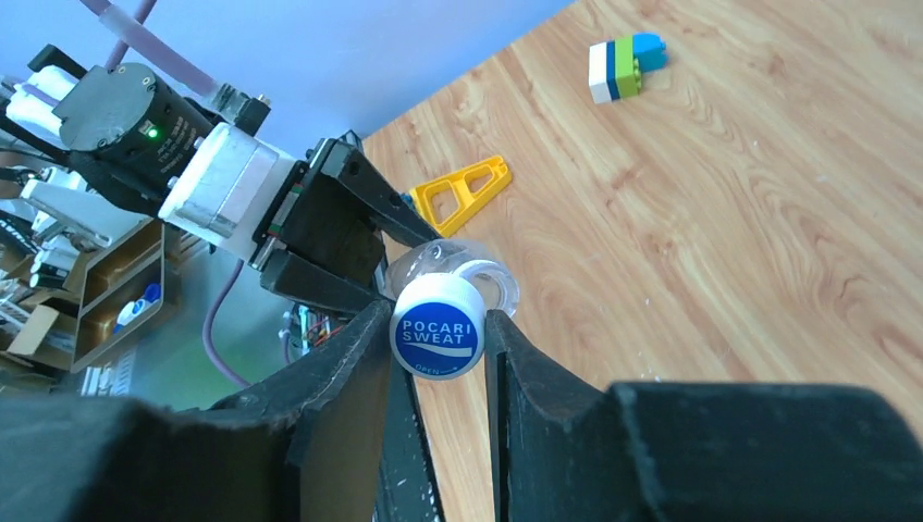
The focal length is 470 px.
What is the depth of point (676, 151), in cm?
46.4
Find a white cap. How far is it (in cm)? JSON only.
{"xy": [440, 310], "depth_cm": 13.5}
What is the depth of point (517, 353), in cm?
10.1
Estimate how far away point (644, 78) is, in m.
0.53
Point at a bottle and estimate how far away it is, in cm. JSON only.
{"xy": [446, 280], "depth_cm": 14.5}
